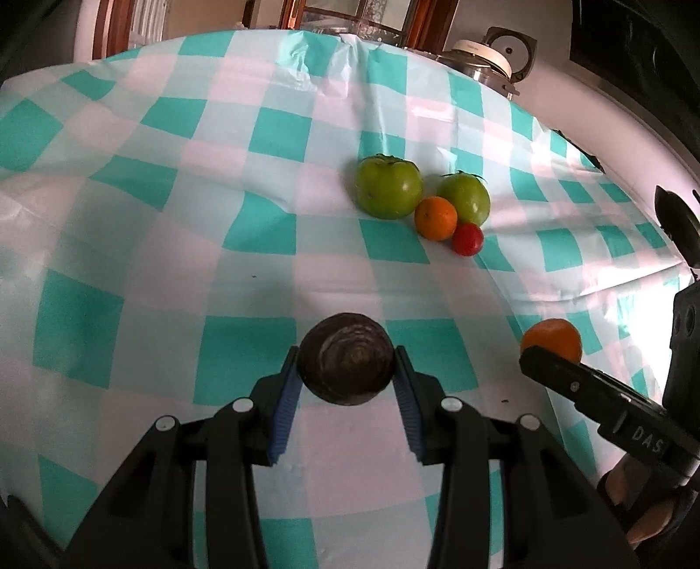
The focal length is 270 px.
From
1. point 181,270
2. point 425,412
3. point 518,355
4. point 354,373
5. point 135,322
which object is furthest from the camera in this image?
point 518,355

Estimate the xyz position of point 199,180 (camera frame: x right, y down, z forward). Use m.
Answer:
(-0.107, -0.077, 0.161)

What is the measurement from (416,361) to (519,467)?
109mm

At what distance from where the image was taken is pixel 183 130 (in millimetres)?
183

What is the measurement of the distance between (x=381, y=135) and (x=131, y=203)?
9.78 inches

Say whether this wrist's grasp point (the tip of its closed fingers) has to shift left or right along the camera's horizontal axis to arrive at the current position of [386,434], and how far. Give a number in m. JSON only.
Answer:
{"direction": "right", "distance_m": 0.020}

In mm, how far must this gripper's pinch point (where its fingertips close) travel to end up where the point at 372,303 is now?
60

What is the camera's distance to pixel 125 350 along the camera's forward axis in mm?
113

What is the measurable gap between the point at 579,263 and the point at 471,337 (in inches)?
8.53

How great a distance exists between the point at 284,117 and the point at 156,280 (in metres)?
0.20

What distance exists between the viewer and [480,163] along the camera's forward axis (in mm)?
291

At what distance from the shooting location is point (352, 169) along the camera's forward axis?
0.27m

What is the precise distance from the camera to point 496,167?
0.979 ft

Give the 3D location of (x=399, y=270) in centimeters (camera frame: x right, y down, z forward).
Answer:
(4.1, -1.4, 21.1)

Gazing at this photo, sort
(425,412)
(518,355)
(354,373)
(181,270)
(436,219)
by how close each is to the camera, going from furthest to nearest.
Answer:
(436,219) → (518,355) → (181,270) → (354,373) → (425,412)

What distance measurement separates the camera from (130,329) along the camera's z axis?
0.393 ft

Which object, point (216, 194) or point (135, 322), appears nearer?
point (135, 322)

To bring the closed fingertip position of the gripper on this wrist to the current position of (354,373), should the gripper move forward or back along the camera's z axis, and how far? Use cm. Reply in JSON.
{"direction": "back", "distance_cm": 2.9}

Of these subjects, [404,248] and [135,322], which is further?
[404,248]

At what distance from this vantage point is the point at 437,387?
8.7 centimetres

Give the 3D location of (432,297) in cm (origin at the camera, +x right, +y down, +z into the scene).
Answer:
(6.4, 0.7, 19.8)

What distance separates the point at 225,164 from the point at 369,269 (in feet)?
0.52

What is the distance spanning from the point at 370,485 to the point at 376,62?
36.3 centimetres

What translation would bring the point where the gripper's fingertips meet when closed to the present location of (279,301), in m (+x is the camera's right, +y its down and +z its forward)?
(-0.043, -0.027, 0.037)

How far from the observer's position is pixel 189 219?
14.9 cm

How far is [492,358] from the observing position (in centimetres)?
17.0

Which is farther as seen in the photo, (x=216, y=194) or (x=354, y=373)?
(x=216, y=194)
